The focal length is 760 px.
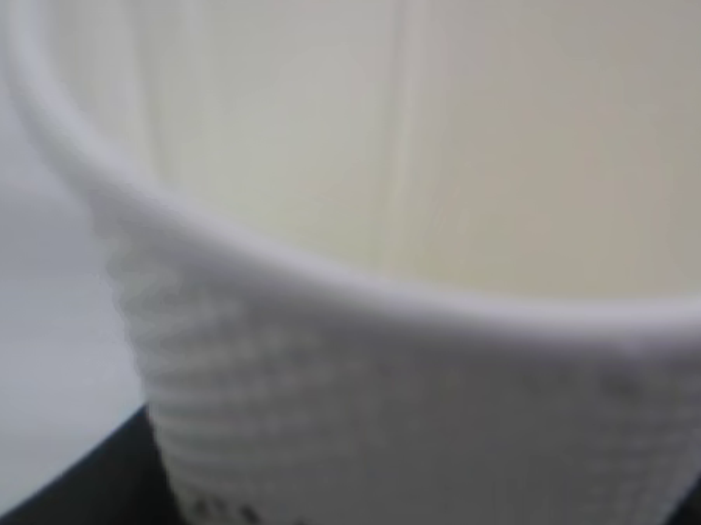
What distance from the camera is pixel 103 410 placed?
226mm

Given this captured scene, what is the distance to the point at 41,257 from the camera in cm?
26.7

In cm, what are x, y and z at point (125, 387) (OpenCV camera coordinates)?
(-6.7, 3.7, 23.3)

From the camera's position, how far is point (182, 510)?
83mm

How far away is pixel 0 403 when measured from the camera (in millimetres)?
223

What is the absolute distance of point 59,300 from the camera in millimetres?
254

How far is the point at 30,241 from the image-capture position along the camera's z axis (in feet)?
0.89

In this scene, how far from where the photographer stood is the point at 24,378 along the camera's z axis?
0.756 ft

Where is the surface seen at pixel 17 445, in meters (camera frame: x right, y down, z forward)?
(-0.089, 0.049, 0.215)

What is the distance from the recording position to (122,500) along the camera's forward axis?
0.242 ft

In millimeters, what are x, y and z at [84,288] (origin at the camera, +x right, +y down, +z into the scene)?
(-88, 8, 260)

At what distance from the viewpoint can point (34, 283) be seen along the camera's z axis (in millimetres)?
258
